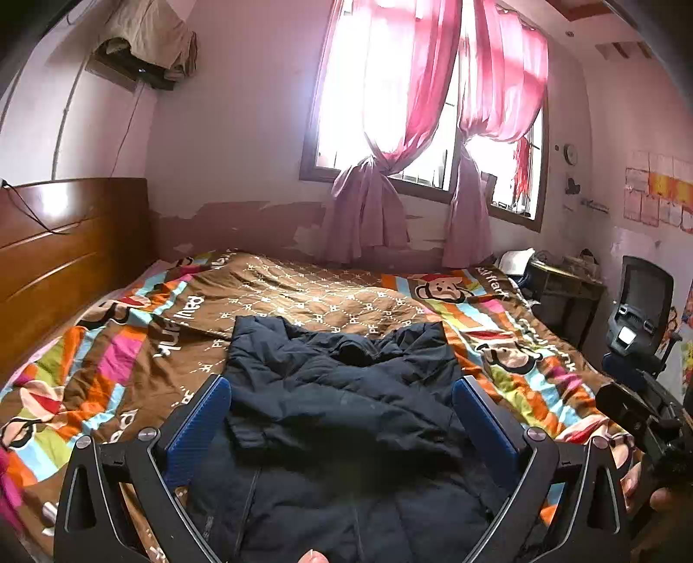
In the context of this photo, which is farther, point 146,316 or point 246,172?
point 246,172

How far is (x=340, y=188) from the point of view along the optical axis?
126.9cm

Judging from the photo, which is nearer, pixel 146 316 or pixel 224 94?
pixel 146 316

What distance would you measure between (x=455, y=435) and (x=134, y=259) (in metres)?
1.443

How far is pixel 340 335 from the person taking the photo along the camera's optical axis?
23.01 inches

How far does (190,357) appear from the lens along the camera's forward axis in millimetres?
528

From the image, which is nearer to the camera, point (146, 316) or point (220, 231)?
point (146, 316)

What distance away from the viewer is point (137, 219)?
101.1cm

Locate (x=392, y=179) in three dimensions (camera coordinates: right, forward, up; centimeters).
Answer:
(28.0, 135.9, 67.4)

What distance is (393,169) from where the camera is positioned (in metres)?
1.334

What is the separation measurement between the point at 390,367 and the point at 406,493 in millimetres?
268

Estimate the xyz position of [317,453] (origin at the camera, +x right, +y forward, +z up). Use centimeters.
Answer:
(-3.3, 31.8, -20.5)

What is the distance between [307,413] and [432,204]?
1.427 meters

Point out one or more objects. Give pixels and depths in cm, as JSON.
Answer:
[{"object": "dark navy puffer jacket", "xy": [347, 412], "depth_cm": 35.3}]

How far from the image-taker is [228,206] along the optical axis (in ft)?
4.174

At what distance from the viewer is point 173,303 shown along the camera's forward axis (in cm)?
76.8

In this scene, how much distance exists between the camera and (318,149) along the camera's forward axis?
125.8 centimetres

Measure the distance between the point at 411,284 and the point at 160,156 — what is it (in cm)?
156.4
